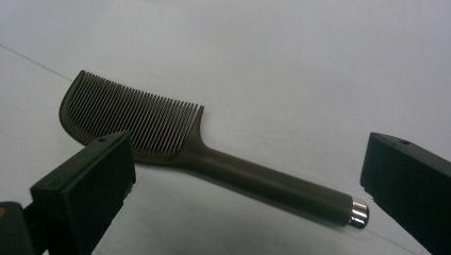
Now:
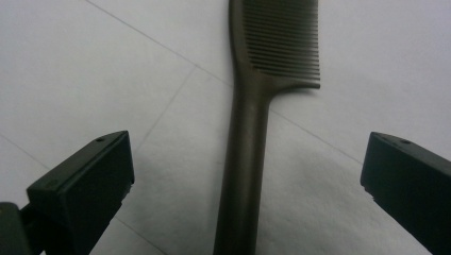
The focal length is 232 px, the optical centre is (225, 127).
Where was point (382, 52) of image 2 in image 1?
[316, 103]
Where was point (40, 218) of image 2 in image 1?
on the gripper
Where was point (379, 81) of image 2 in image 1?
[315, 127]
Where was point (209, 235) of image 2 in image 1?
out of view
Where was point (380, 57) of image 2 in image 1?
[314, 108]
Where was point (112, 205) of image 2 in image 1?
on the gripper
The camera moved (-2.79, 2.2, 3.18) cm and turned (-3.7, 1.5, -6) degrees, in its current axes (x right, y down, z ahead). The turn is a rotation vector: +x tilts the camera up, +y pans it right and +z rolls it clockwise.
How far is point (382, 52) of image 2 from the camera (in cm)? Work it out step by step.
Match in image 1: (316, 103)
Lens distortion: small
Without the rotation = (316, 103) rotated by (3.7, -1.5, 6) degrees = (312, 97)
Parallax in x = 312 - 382 = -70 px
Pixels from centre = 312 - 225 = 87 px
Depth = (focal length * move right - pixels from centre * move ahead) / parallax = (232 * (-2.79) - 87 * 3.18) / (-70) = (-647.28 - 276.66) / (-70) = -923.94 / (-70) = 13.2 cm
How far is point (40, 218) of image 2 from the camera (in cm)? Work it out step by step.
Match in image 1: it moves with the camera, so can't triangulate
Depth by eye ≈ 5.7 cm
